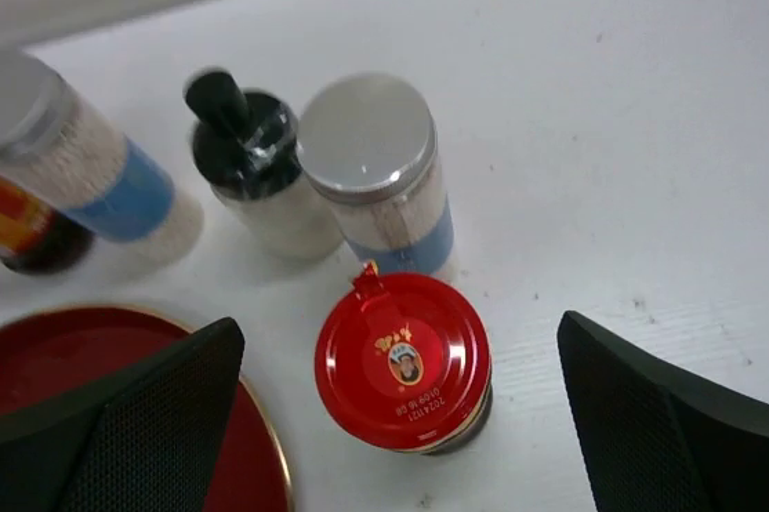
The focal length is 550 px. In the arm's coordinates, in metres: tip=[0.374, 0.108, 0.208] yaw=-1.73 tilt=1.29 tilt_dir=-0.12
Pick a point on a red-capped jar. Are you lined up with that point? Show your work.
Red-capped jar: pixel (403, 355)
Where the gripper would land if it went straight down: (426, 368)
Offset right in the picture ~ -0.009 m
Offset up in the picture ~ 0.005 m
Picture right, in the arm's axes = (cos(yaw), sin(yaw)) = (cos(-1.73), sin(-1.73)) = (-0.159, -0.987)
Picture up, in the arm's axes = (-sin(yaw), cos(yaw)) = (0.987, -0.159)
Move = offset right * picture right + offset up * picture up = -0.009 * (-0.159, -0.987) + 0.005 * (0.987, -0.159) = (0.006, 0.008) m
Target = tip + move = (0.374, 0.108) + (0.006, 0.008) = (0.380, 0.116) m
Length of the move = sqrt(0.006**2 + 0.008**2) = 0.010 m
Lined up (within 0.02 m)? 0.010 < 0.02, so yes
